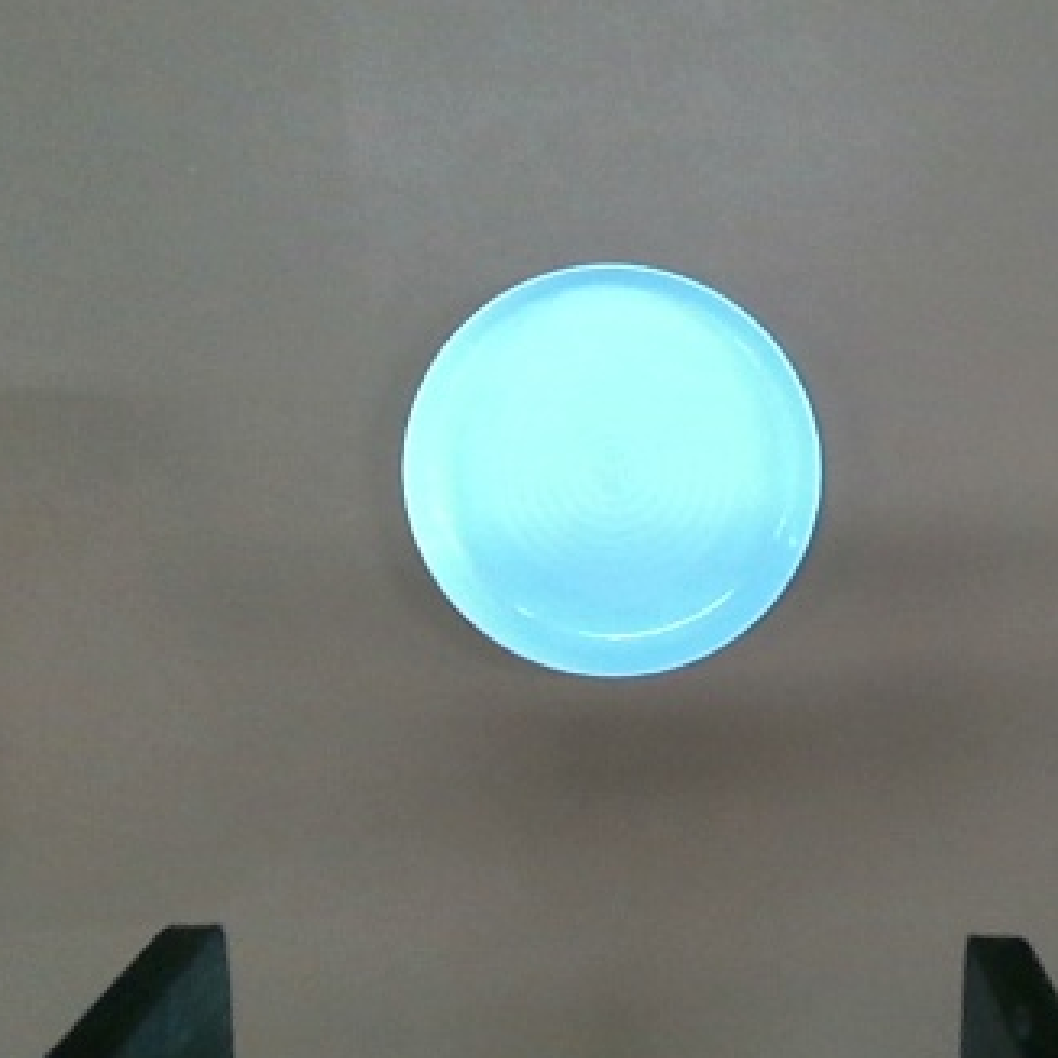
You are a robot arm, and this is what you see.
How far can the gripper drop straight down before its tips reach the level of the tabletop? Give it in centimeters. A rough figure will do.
42 centimeters
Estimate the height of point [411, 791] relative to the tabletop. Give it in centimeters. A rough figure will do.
0 centimeters
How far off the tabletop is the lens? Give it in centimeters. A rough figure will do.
57 centimeters
